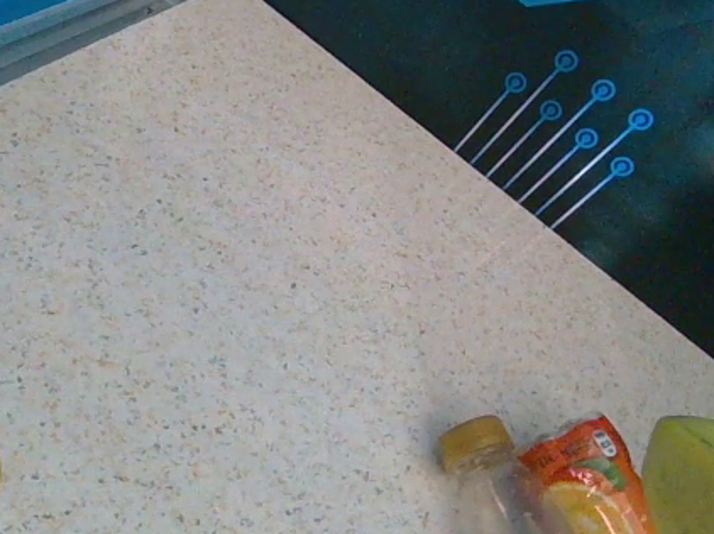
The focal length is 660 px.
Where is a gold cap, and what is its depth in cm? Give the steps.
Location: (476, 435)
Edge pixels: (439, 453), (505, 428)
Apparent span = sqrt((505 - 439)^2 + (453 - 428)^2) = 71 px
Actual span: about 3.9 cm
Depth = focal length * actual span / apparent span = 660 * 3.9 / 71 = 36.3 cm
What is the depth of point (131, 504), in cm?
29.6
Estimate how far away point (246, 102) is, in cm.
50.6
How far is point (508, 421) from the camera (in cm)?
42.7
